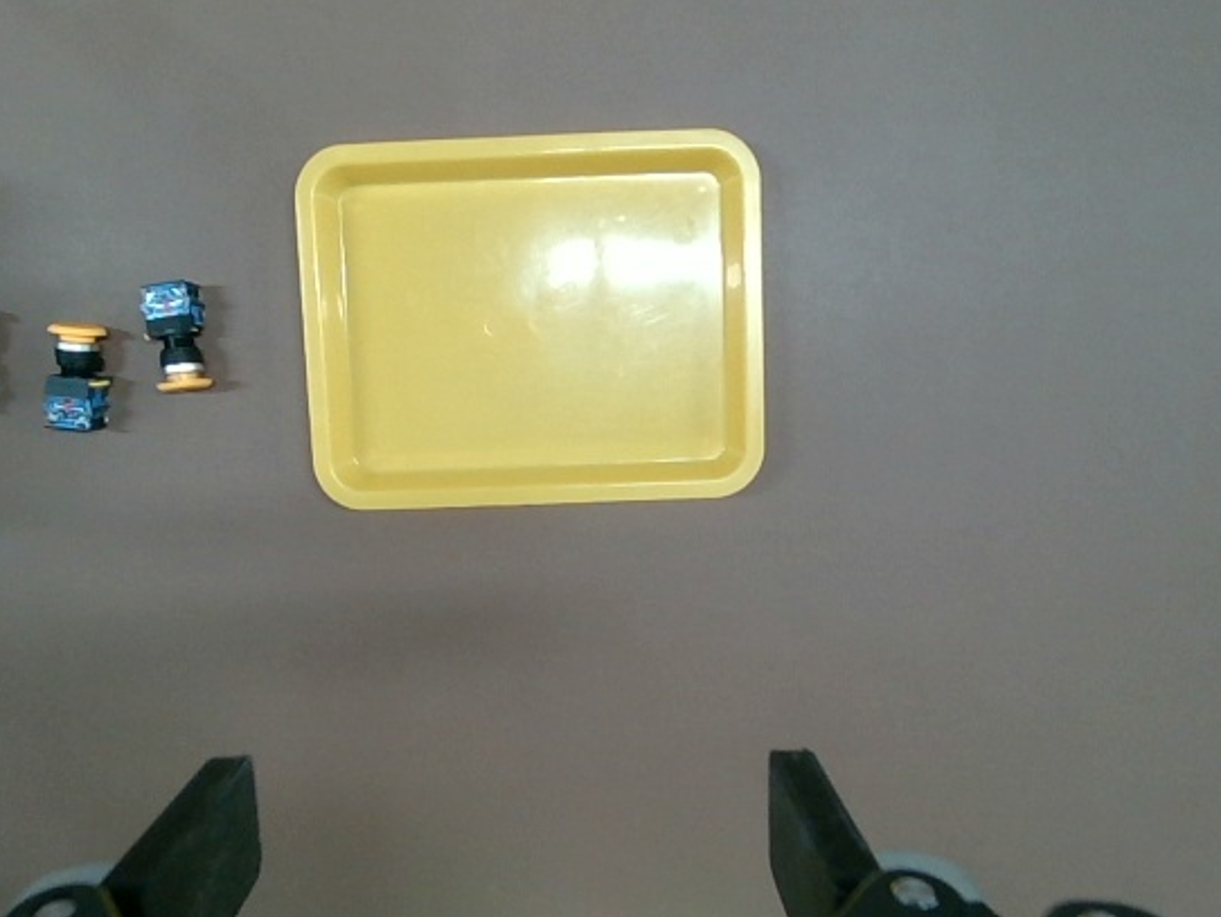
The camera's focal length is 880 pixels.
- Ignore everything else; how wide is the yellow tray at (x=327, y=312) in centimeters?
- ~33.4 cm
- Checking: how far is the yellow tray at (x=327, y=312) from the yellow buttons at (x=77, y=375) in centimeters?
- ~19.5 cm
- Distance of the yellow tray at (x=327, y=312) from the lens in centimeters?
- ~64.4 cm
